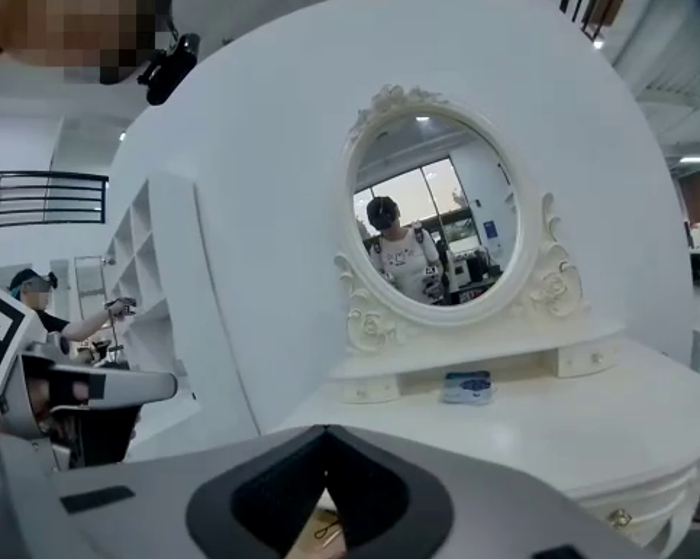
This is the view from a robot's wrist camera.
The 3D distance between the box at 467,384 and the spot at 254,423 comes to 101 centimeters.
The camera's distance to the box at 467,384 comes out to 46 centimeters.
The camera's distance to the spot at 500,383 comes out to 43 centimeters.
